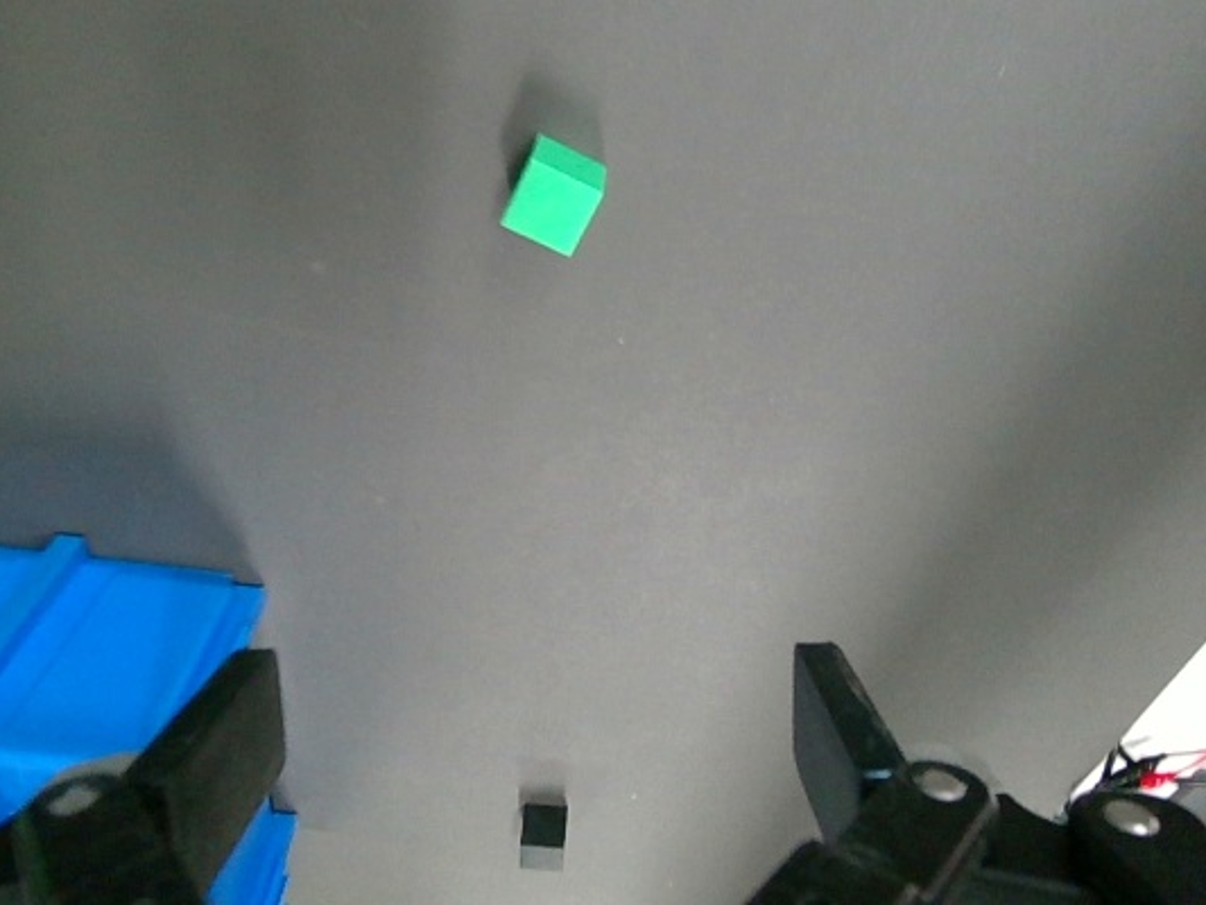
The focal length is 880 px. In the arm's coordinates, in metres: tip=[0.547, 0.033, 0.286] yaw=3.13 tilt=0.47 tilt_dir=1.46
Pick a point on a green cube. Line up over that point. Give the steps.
Green cube: pixel (555, 202)
Going straight down, the gripper lands at: (596, 199)
Error right in the image ~ -0.018 m
Error up in the image ~ -0.001 m
Image right, in the arm's axes = (cos(yaw), sin(yaw)) = (cos(3.13), sin(3.13)) = (-1.000, 0.012)
Image up, in the arm's axes = (-sin(yaw), cos(yaw)) = (-0.012, -1.000)
Move = error right * image right + error up * image up = -0.018 * (-1.000, 0.012) + (-0.001) * (-0.012, -1.000) = (0.018, 0.001) m
Target = tip + move = (0.547, 0.033) + (0.018, 0.001) = (0.565, 0.034) m
Length of the move = sqrt(0.018**2 + 0.001**2) = 0.018 m
Lined up to begin with (within 0.02 m)? 0.018 < 0.02, so yes
